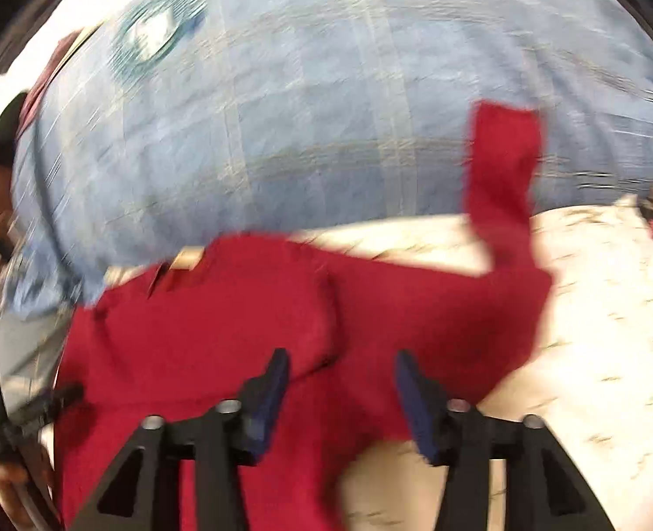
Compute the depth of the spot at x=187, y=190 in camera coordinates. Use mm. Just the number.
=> 263
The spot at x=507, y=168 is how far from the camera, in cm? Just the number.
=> 19.2
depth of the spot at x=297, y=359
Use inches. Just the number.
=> 6.7
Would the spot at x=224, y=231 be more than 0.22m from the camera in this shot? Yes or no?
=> Yes.
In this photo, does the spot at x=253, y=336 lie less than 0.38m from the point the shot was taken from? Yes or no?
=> Yes.
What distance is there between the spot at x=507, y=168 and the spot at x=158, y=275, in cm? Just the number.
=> 40.6
